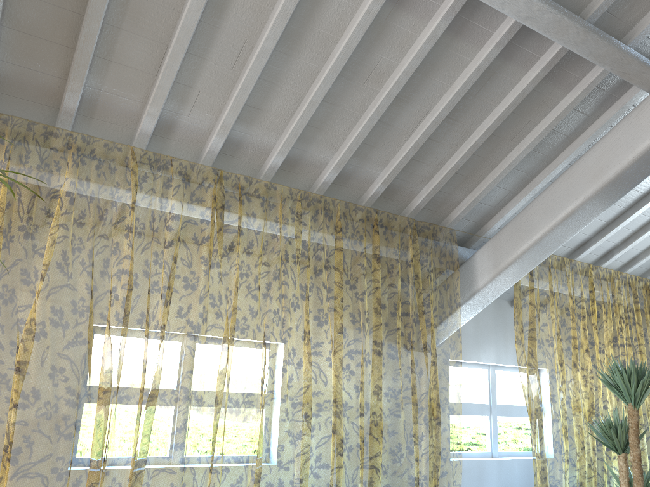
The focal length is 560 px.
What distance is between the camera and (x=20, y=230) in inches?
343

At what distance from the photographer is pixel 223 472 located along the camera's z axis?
8.03m

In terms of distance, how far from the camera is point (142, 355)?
8.69 meters

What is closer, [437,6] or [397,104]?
[437,6]

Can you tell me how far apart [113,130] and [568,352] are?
10095mm

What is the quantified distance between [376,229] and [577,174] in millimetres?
10690

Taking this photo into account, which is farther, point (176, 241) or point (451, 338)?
point (451, 338)

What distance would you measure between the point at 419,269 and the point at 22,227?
925cm

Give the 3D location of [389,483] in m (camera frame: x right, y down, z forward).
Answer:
(0.99, 3.68, 8.61)

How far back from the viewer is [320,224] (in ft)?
30.9

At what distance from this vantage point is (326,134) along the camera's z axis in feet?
12.2

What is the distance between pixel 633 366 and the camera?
360 cm

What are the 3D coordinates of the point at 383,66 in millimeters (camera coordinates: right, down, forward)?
(351, -1068, 3401)

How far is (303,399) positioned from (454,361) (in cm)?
356

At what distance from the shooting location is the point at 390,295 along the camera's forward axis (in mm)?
9753

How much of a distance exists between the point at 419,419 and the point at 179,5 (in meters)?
7.56

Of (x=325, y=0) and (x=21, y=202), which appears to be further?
(x=21, y=202)

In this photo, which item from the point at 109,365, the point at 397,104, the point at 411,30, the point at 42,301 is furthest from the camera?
the point at 109,365

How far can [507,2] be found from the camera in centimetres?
293

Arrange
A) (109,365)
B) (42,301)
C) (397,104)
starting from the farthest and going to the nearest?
(109,365)
(42,301)
(397,104)

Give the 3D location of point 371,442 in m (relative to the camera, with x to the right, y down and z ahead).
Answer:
(0.96, 4.18, 11.78)

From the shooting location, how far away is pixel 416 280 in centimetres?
1438

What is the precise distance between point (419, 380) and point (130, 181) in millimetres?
5688
